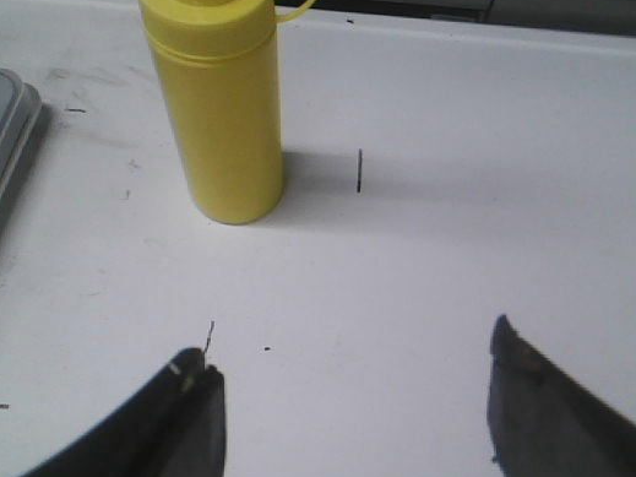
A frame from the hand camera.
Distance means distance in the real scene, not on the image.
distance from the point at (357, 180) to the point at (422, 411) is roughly 16.2 centimetres
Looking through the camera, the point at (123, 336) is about 35.6 centimetres away.
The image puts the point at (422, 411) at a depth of 33.9 centimetres.
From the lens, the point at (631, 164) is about 43.4 centimetres away.
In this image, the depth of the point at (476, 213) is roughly 40.9 centimetres.
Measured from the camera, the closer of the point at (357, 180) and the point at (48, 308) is the point at (48, 308).
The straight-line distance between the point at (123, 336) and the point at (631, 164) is 36.7 centimetres.
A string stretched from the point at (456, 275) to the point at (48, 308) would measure 24.8 centimetres.
